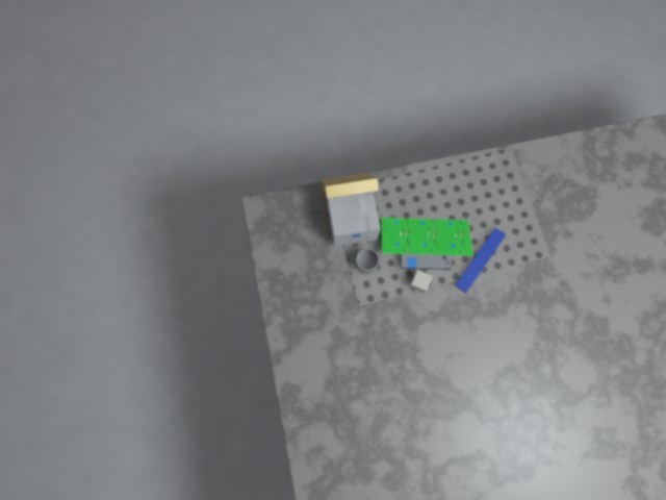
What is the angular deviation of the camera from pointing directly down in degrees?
14°

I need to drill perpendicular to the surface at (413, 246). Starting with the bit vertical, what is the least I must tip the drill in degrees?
20°

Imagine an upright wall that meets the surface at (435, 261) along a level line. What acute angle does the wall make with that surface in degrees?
88°

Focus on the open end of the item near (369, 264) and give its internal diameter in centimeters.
3.9 cm

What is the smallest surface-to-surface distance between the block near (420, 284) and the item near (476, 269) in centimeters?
4.9 cm

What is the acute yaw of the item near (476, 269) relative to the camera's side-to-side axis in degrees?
53°

